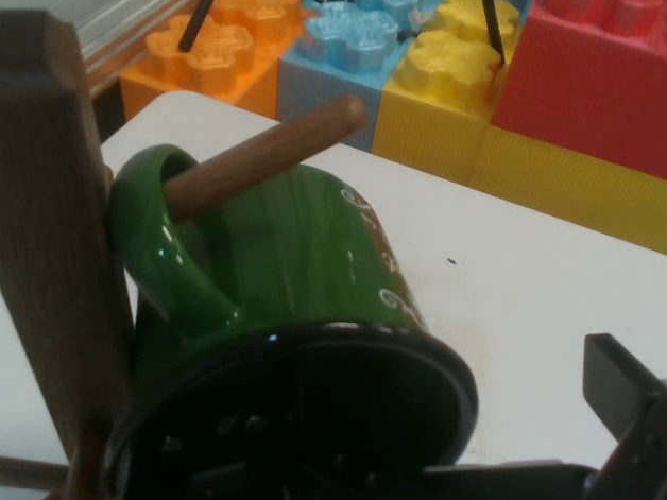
- Tell me how much more distant point (357, 44) is than point (496, 418).
- About 43.4 centimeters.
- Tell me how much more distant point (127, 70) is than point (284, 319).
- About 64.1 centimeters.
- Tell me how much more distant point (506, 176) is than point (103, 386).
- About 71.2 centimeters.
- distance from camera to point (457, 89)?
- About 86.3 centimeters.
- Measure how far point (103, 386) and point (284, 319) are from each other.
- About 6.6 centimeters.
- Kindly provide the distance between point (506, 176) and point (357, 44).
- About 27.3 centimeters.
